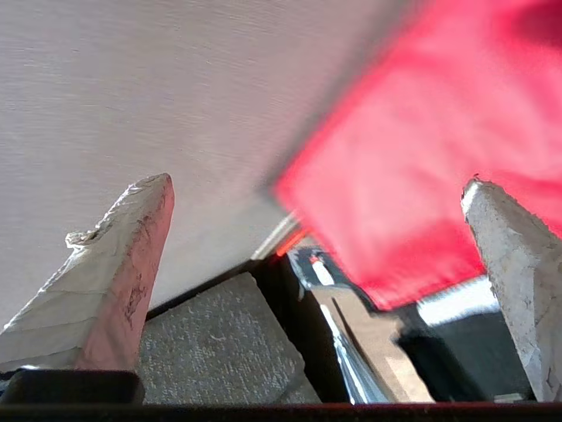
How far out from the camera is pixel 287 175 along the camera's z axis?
0.424 m

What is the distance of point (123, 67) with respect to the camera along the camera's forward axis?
0.168 m

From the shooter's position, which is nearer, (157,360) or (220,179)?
(220,179)

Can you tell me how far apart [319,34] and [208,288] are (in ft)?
2.131

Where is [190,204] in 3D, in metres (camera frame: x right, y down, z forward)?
(-0.085, -0.006, 0.354)

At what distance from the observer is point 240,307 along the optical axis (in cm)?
76.2

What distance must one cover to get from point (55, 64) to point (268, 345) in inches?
26.90

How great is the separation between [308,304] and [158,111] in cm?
68.0

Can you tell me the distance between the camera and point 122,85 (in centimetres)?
17.6

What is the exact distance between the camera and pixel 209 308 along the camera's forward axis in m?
0.739

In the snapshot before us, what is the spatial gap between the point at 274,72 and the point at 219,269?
556 mm

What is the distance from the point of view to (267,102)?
0.263 metres

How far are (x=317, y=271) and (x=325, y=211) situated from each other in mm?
379

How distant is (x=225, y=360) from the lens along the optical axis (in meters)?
0.705

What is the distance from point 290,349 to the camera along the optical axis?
75.7 centimetres

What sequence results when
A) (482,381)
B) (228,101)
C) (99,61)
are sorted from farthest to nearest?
(482,381) > (228,101) > (99,61)

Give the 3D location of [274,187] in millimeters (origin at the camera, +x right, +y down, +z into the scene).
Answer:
(-7, -29, 459)

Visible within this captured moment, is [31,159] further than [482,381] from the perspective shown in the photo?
No

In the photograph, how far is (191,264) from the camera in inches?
22.73

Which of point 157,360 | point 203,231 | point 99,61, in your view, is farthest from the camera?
point 157,360

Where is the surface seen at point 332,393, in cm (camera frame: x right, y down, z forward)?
(10.9, 38.7, 78.6)

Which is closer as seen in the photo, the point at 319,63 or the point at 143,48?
the point at 143,48

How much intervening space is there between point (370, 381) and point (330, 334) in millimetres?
119
